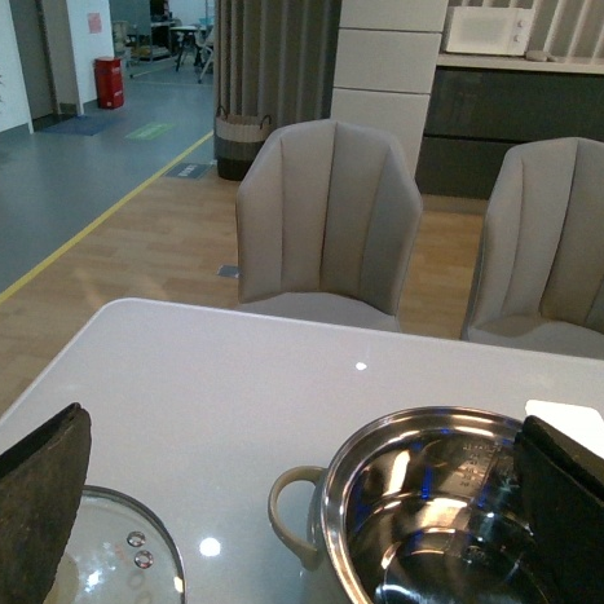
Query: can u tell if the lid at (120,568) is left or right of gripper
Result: Left
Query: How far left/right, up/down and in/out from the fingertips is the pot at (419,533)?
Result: Right by 13.0 centimetres / down by 30.2 centimetres / forward by 20.5 centimetres
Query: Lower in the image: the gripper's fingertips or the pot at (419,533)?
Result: The pot at (419,533)
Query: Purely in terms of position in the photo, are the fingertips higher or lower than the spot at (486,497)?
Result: Higher
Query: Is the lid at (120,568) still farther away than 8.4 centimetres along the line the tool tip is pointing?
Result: Yes
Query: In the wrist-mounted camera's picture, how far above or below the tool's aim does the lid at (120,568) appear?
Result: Down by 35.0 centimetres
